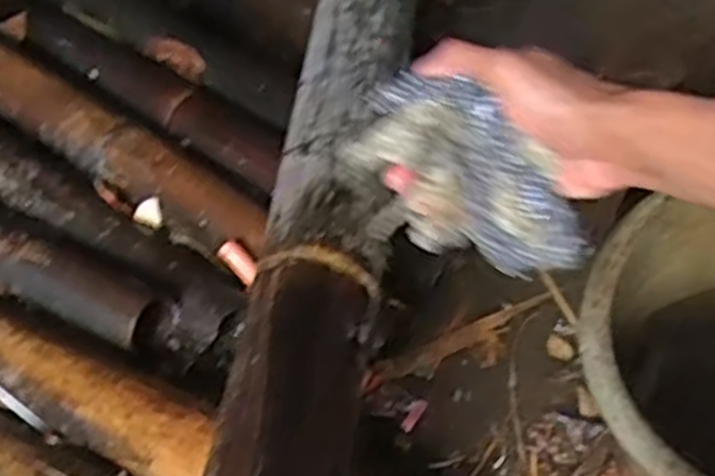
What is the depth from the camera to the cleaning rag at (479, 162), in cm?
49.4
